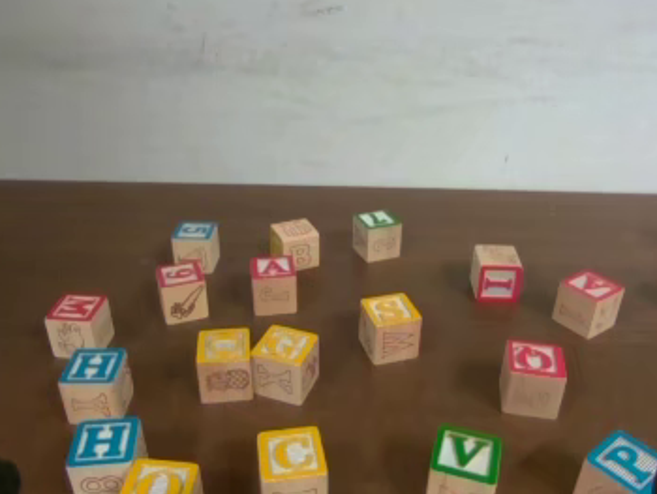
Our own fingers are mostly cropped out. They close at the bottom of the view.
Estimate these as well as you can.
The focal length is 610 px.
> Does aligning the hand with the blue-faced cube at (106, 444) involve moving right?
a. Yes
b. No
b. No
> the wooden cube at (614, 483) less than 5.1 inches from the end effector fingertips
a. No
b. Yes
a. No
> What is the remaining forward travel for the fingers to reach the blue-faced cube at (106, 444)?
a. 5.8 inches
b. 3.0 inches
a. 5.8 inches
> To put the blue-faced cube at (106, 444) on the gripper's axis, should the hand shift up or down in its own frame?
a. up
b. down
b. down
